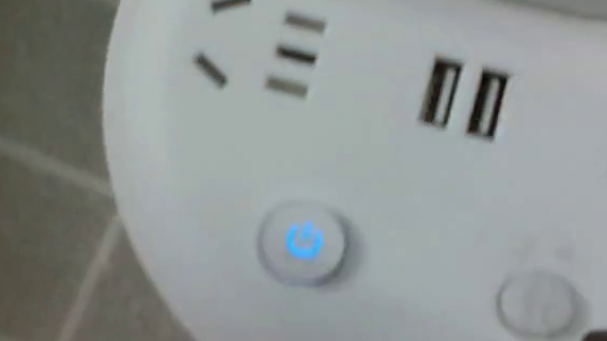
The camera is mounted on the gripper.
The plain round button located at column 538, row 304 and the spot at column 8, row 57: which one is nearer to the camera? plain round button located at column 538, row 304
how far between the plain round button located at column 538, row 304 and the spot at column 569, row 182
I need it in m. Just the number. 0.023
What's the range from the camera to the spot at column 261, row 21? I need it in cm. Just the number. 17.9
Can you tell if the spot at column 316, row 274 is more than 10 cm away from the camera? Yes.
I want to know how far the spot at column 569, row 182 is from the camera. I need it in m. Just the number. 0.176
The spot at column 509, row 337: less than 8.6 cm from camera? No.
